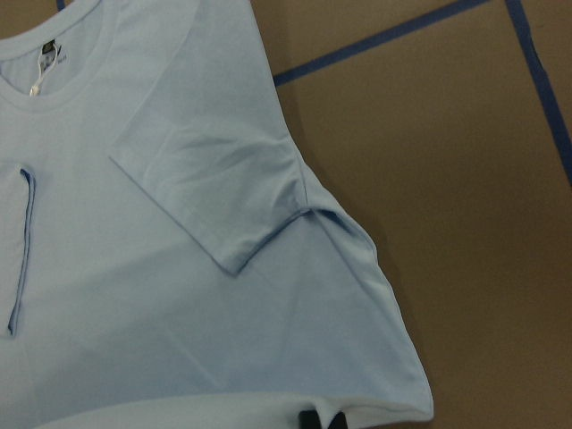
- How far is the spot at pixel (407, 58) from where the picture was taken?
1: 104 millimeters
2: 59 millimeters
3: 185 millimeters
4: 330 millimeters
- 4
- Check whether the spot at pixel (368, 212) lies at a greater depth than the spot at pixel (110, 264).
1: No
2: Yes
- 1
- Tell me whether the spot at pixel (133, 268) is closer to the camera than the spot at pixel (362, 318).
1: No
2: Yes
- 1
